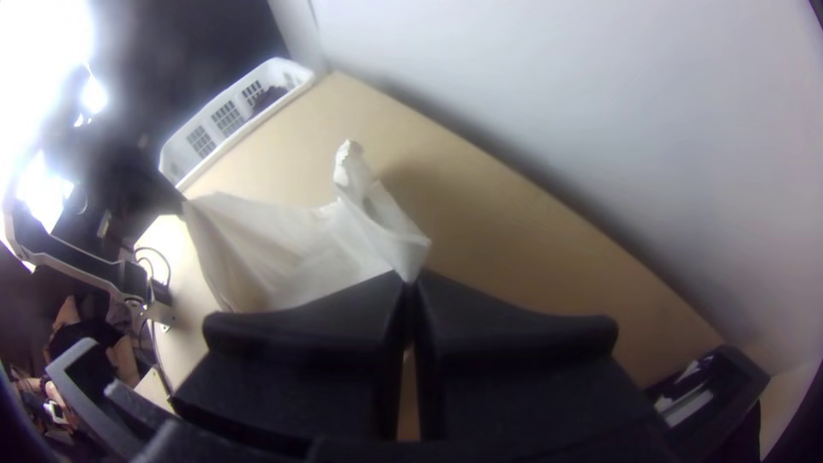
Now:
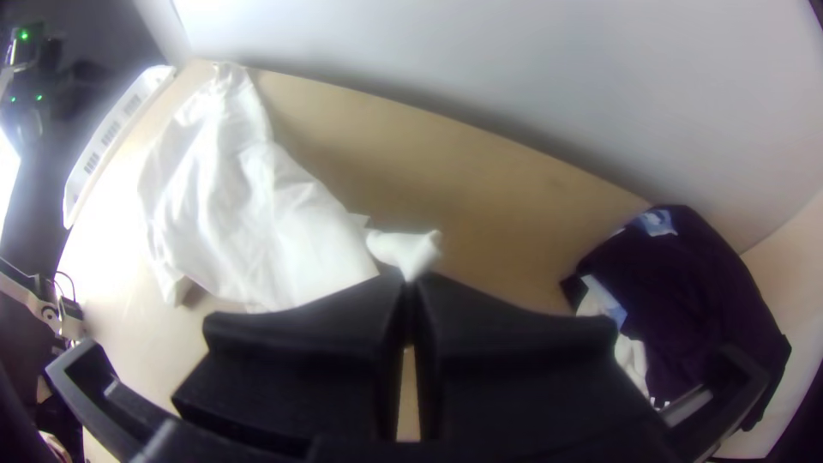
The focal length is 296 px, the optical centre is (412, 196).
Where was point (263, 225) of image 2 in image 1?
hidden
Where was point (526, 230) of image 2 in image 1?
[633, 345]
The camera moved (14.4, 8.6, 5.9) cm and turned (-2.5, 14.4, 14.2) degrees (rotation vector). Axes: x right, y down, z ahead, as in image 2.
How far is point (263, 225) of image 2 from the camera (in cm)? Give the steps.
In image 1: hidden, so can't triangulate
Estimated depth ≈ 26.5 cm
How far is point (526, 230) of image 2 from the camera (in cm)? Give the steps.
In image 1: (633, 345)
Lens distortion: too large to triangulate
Estimated depth ≈ 31.2 cm
